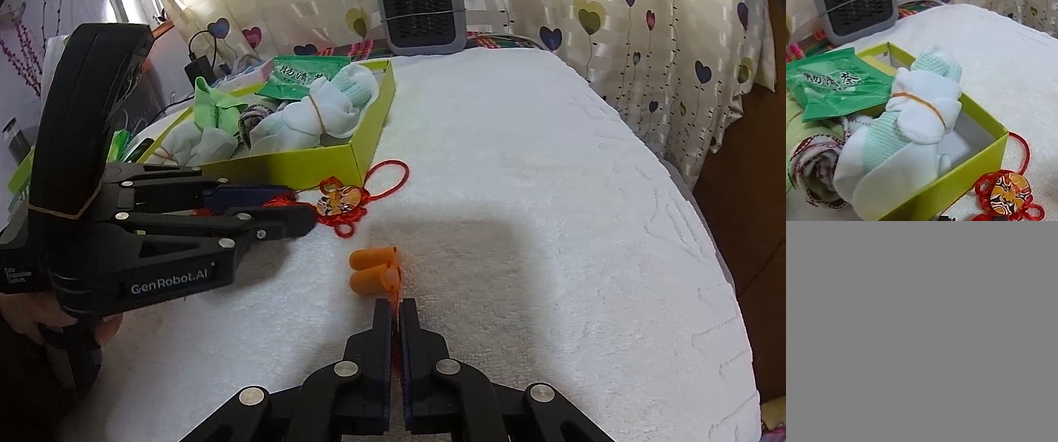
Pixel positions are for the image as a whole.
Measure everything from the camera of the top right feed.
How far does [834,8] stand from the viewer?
0.303 meters

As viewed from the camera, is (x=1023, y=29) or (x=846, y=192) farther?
(x=1023, y=29)

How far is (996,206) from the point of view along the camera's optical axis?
11.4cm

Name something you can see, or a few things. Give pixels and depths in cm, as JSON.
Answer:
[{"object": "yellow-green box", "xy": [933, 193], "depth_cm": 10.4}, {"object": "painted mask disc", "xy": [1008, 195], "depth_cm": 11.7}]

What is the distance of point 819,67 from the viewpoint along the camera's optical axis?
15.4 cm

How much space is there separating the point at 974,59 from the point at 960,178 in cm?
16.5

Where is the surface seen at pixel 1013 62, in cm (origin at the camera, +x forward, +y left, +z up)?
(23.7, -9.3, 5.3)

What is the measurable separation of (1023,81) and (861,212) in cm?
18.1

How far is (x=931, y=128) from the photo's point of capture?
113 millimetres

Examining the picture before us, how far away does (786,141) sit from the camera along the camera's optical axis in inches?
4.86

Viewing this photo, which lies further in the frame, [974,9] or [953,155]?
[974,9]

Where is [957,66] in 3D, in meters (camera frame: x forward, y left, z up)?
(0.136, -0.020, 0.026)

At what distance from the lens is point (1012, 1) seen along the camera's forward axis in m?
0.733

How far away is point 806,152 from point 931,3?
46.7cm

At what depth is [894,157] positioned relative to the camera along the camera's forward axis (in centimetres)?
10.9

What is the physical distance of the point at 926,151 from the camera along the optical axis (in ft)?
0.358

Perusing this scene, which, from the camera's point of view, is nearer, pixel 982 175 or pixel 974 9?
pixel 982 175

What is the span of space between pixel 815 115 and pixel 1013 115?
0.459ft
